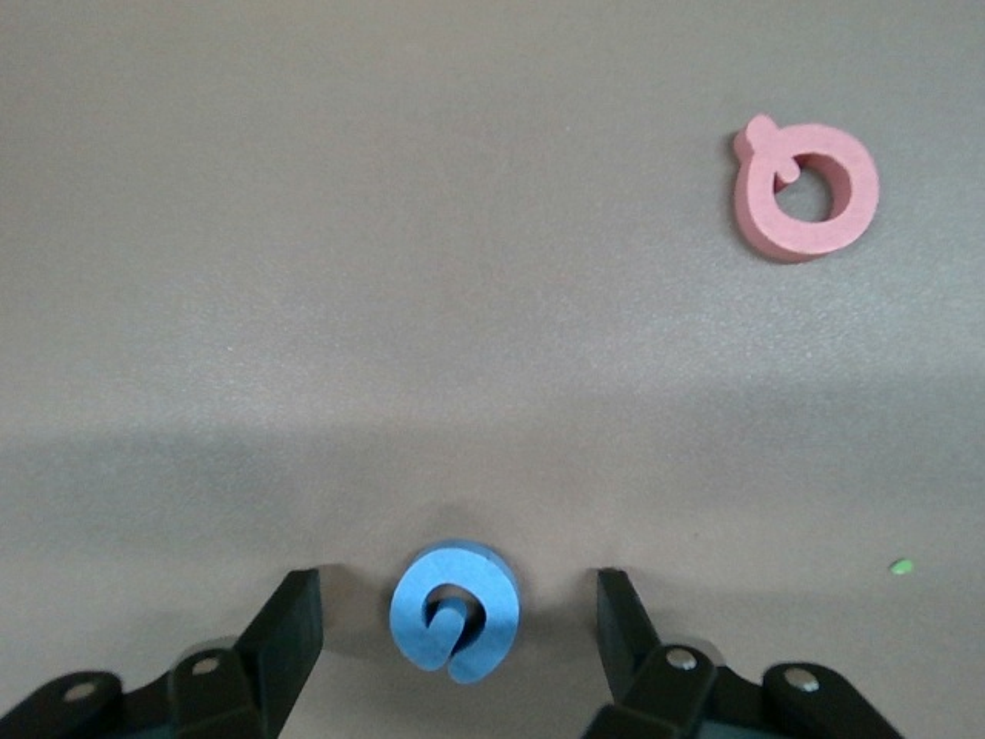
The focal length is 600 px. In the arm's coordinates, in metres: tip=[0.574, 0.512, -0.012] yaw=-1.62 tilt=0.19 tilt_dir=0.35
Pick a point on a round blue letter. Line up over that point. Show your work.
Round blue letter: pixel (456, 608)
Going straight down, the gripper lands at: (457, 588)
Gap right in the picture ≈ 0.003 m
Gap up in the picture ≈ 0.000 m
Picture right, in the arm's axes = (cos(yaw), sin(yaw)) = (cos(-1.62), sin(-1.62)) = (-0.049, -0.999)
Picture up, in the arm's axes = (-sin(yaw), cos(yaw)) = (0.999, -0.049)
Move = gap right × picture right + gap up × picture up = 0.003 × (-0.049, -0.999) + 0.000 × (0.999, -0.049) = (0.000, -0.003) m
Target = tip + move = (0.574, 0.512) + (0.000, -0.003) = (0.574, 0.509) m
Length of the move = √(0.000² + (-0.003)²) = 0.003 m
Lined up already (within 0.02 m)? 0.003 < 0.02, so yes
